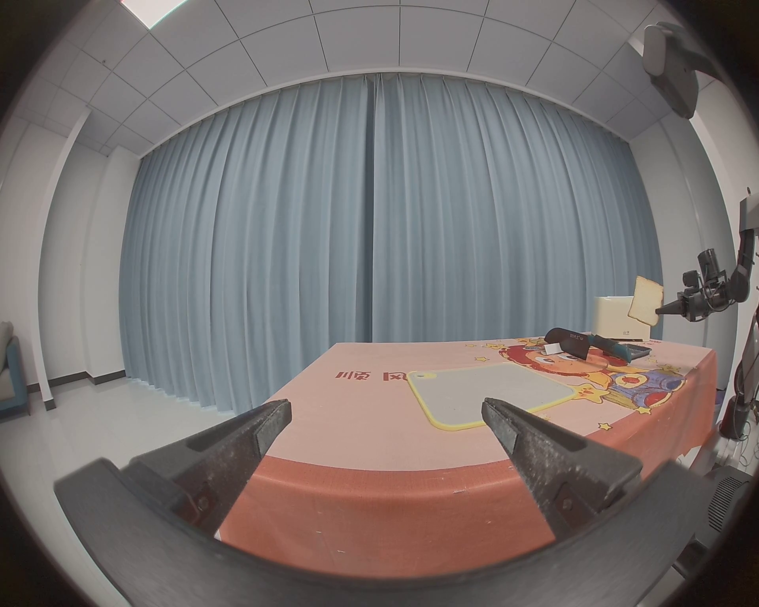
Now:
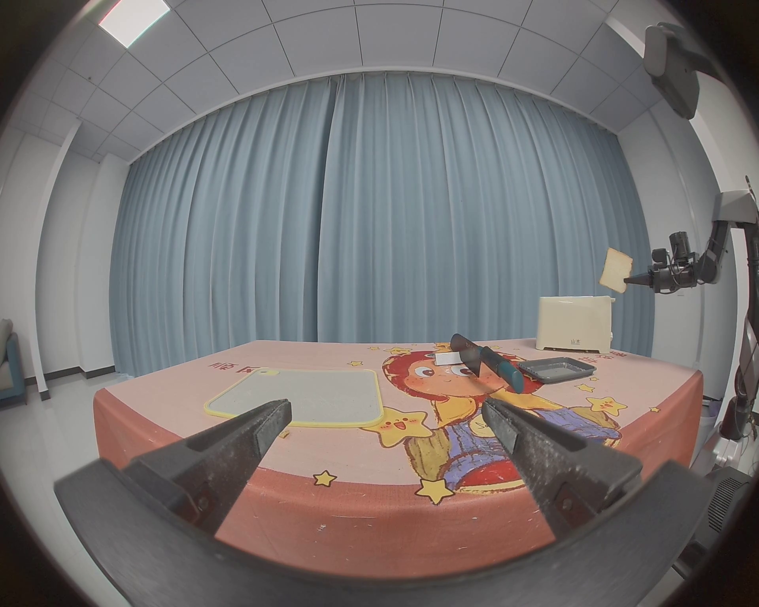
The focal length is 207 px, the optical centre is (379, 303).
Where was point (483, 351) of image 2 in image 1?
[595, 338]
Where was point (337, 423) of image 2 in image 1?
[554, 402]
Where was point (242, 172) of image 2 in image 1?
[278, 166]
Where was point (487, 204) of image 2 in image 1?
[525, 208]
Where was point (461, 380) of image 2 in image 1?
[577, 363]
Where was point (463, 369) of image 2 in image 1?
[567, 356]
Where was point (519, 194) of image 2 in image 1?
[551, 200]
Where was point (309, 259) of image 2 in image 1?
[360, 258]
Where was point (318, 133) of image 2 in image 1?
[361, 131]
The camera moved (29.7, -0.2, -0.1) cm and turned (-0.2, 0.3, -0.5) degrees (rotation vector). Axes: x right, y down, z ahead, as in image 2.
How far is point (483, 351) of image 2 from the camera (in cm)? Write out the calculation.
Match in image 1: (595, 338)
Lens distortion: too large to triangulate
Depth ~ 34.0 cm
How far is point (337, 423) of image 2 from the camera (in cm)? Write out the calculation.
Match in image 1: (554, 402)
Lens distortion: too large to triangulate
Depth ~ 22.7 cm
